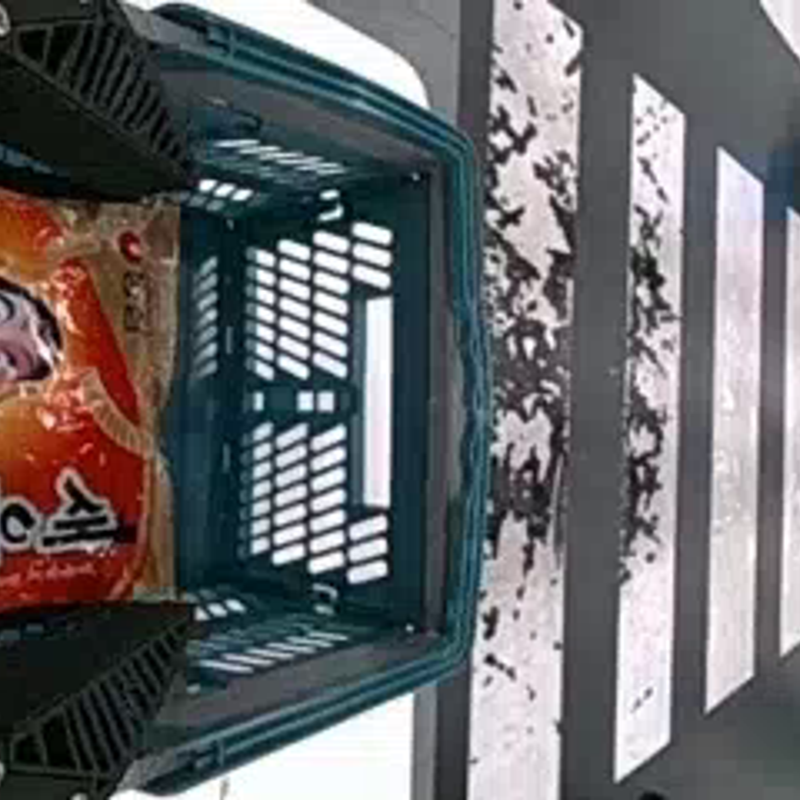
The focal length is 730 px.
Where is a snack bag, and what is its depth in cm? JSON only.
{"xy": [18, 285], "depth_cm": 25.5}
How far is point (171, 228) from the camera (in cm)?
32.2
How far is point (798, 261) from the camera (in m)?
3.753
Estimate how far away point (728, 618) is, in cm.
299.1
